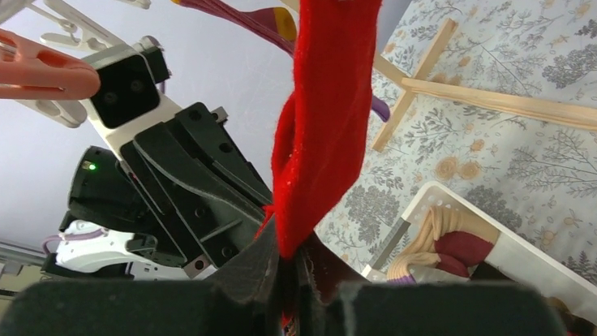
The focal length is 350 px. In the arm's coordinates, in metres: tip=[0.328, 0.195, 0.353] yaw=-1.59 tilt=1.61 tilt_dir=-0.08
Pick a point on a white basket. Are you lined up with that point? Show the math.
White basket: at (525, 264)
Going straight down, the gripper lands: right of the picture
Offset right in the picture ≈ -0.044 m
Offset up in the picture ≈ 0.104 m
Picture right, in the arm's axes = (cos(yaw), sin(yaw)) = (cos(-1.59), sin(-1.59)) = (-0.019, -1.000)
Picture up, in the arm's axes = (-sin(yaw), cos(yaw)) = (1.000, -0.019)
Move = offset right × picture right + offset up × picture up = -0.044 × (-0.019, -1.000) + 0.104 × (1.000, -0.019) = (0.105, 0.042) m
New position = tip + move = (0.328, 0.195) + (0.105, 0.042) = (0.433, 0.237) m
Distance to move = √(0.105² + 0.042²) = 0.113 m
Lined up (within 0.02 m)? 0.113 ≥ 0.02, so no
